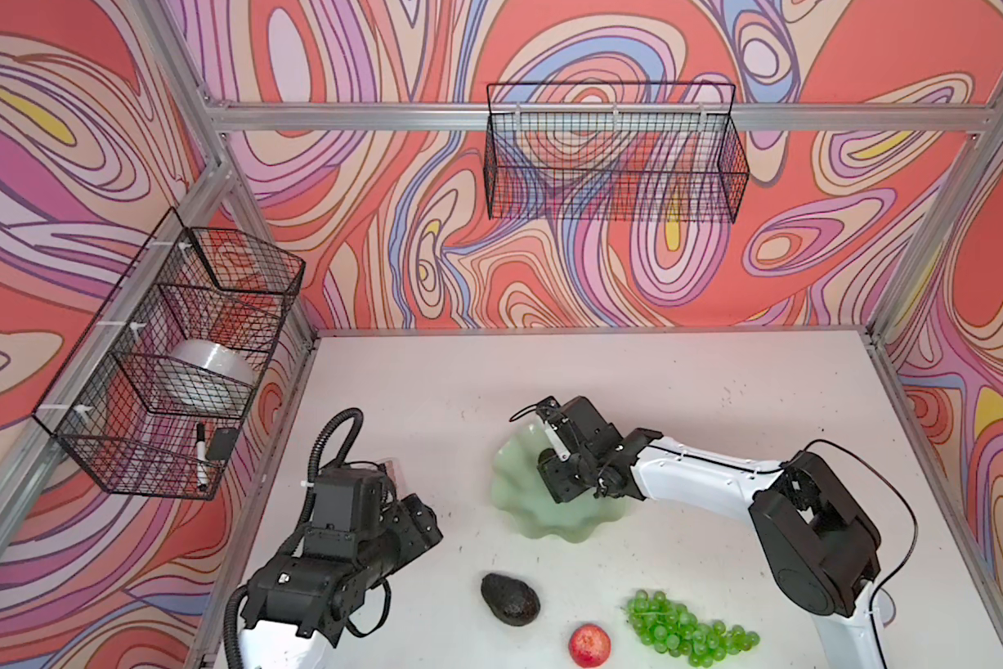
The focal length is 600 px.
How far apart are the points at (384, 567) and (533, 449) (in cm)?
39.9
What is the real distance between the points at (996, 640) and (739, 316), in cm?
70.5
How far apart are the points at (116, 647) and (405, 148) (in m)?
0.806
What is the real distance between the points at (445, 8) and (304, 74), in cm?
23.1
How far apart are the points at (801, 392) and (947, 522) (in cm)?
31.8
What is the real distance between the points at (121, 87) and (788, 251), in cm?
106.8
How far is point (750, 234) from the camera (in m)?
1.123
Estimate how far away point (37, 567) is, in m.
0.632
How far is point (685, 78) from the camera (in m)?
0.914
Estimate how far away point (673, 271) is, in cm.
118.5
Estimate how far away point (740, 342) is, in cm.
126.3
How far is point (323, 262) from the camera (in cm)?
114.0
